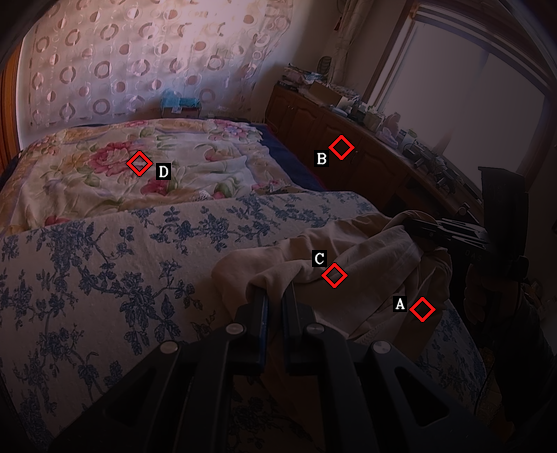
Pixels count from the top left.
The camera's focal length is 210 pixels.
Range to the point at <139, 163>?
25.7 inches
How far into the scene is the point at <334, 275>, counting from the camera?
5.7 inches
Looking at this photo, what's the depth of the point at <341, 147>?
53.1 inches
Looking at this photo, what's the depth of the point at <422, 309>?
6.5 inches
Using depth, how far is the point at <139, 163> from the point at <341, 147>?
48.4 inches
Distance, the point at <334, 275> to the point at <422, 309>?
4.6 inches
